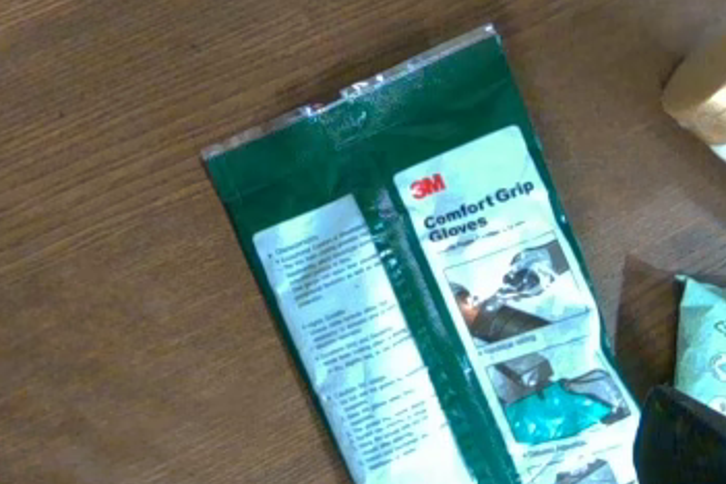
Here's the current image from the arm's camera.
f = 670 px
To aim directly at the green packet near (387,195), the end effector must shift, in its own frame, down.
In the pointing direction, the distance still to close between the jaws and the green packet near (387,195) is 20.1 cm.
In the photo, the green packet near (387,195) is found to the right of the gripper.
